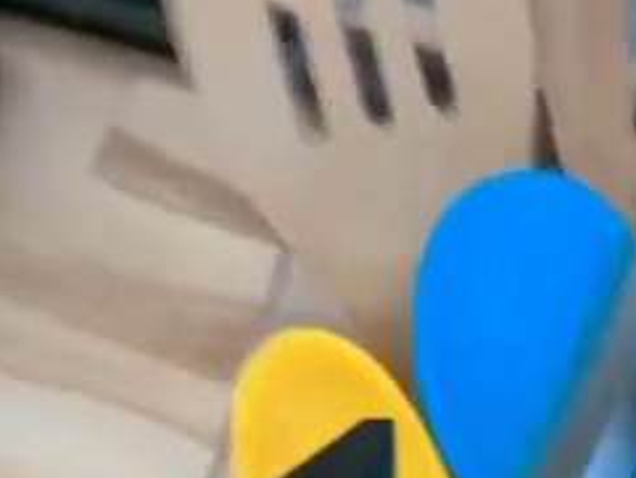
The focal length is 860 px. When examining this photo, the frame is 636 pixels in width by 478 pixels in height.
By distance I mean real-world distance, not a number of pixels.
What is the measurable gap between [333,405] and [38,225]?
181mm

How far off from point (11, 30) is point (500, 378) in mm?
261

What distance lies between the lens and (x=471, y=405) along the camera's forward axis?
0.141 meters

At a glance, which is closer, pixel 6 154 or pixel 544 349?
pixel 544 349

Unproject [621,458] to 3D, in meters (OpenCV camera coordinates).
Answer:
(0.043, 0.031, 0.116)

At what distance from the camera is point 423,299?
146 mm

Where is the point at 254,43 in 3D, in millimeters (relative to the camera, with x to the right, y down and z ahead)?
(-10, -35, 161)

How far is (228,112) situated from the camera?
160 millimetres

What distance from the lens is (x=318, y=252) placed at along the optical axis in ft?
0.511

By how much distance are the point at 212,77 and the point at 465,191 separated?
0.049 meters

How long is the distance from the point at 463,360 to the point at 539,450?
0.020 meters

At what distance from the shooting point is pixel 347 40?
0.162 m

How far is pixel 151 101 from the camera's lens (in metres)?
0.311

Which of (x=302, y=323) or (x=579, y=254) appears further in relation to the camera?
(x=302, y=323)

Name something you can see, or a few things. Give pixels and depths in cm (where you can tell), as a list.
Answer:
- blue spoon (502,307): 14.3 cm
- yellow spoon (320,426)

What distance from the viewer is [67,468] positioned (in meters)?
0.266

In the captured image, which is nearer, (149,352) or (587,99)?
(587,99)

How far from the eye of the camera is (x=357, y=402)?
149 millimetres
